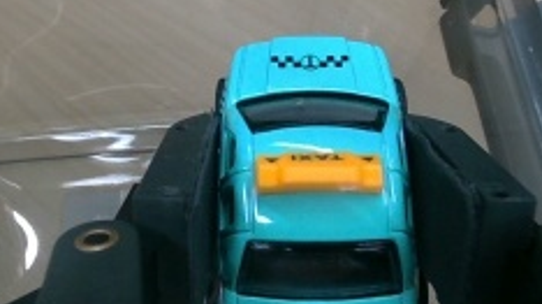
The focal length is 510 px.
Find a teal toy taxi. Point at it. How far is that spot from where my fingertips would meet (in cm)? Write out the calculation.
Where the fingertips would meet: at (307, 149), depth: about 11.2 cm
Teal toy taxi: at (320, 288), depth: about 8.1 cm
Forward = object depth - fingertip depth = 8.1 - 11.2 = -3.1 cm
Right of the fingertips: about 0.0 cm
Down from the fingertips: about 2.1 cm
Distance = sqrt(forward^2 + right^2 + down^2) = sqrt((-3.1)^2 + 0.0^2 + 2.1^2) = 3.7 cm
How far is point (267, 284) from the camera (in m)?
0.082
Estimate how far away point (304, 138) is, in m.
0.089
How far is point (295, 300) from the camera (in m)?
0.081
